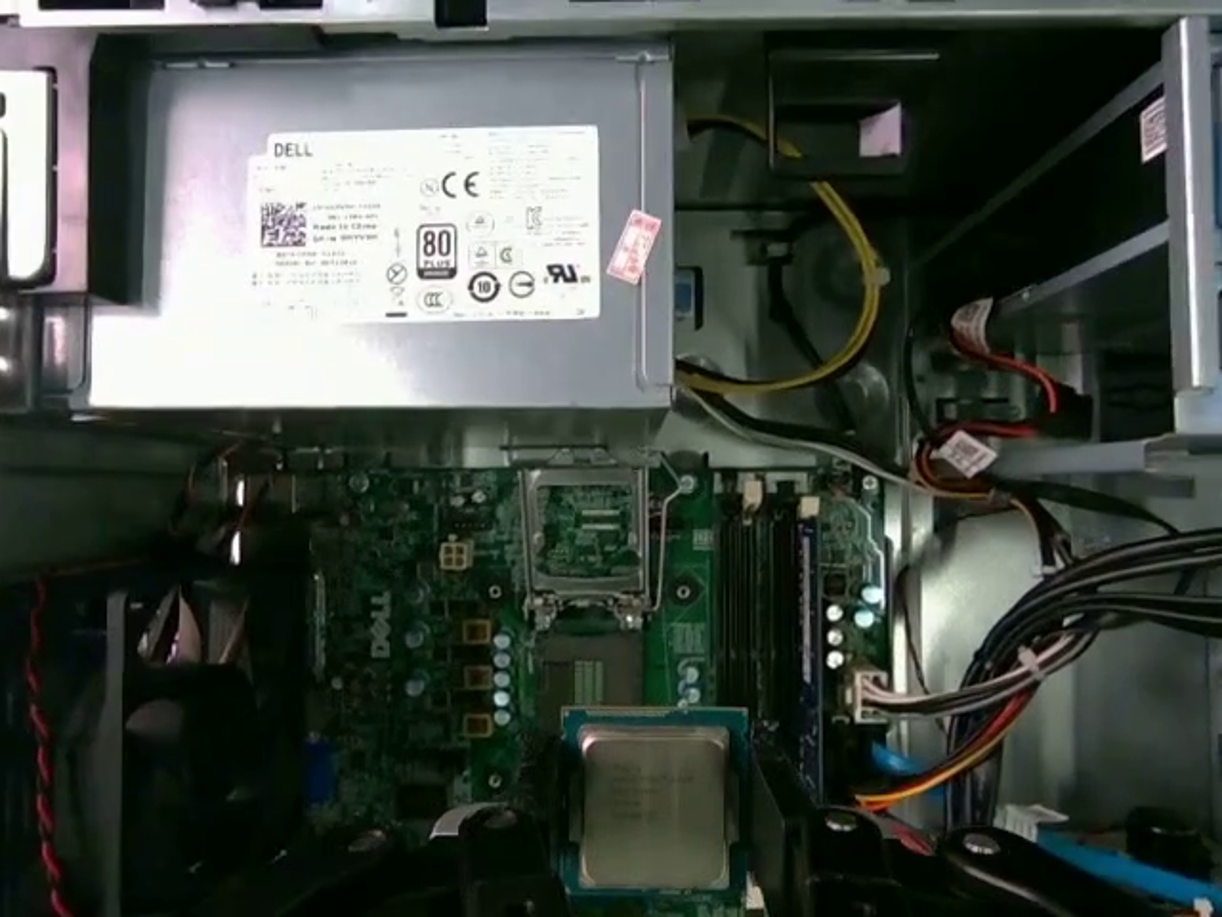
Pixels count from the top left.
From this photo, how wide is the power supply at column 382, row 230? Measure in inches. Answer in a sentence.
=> Edge to edge, the power supply at column 382, row 230 spans 3.1 inches.
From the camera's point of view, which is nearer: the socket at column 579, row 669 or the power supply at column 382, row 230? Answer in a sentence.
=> Comparing how far the socket at column 579, row 669 and the power supply at column 382, row 230 are from the camera, the nearer is the power supply.
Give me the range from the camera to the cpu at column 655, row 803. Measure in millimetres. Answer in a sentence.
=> The depth of the cpu at column 655, row 803 is 148 millimetres.
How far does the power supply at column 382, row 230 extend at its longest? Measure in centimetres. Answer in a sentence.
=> The estimated length of the power supply at column 382, row 230 is 11.6 centimetres.
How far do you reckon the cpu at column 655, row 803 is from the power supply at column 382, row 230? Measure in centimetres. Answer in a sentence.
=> Taking depth into account, the cpu at column 655, row 803 and the power supply at column 382, row 230 are 13.3 centimetres apart.
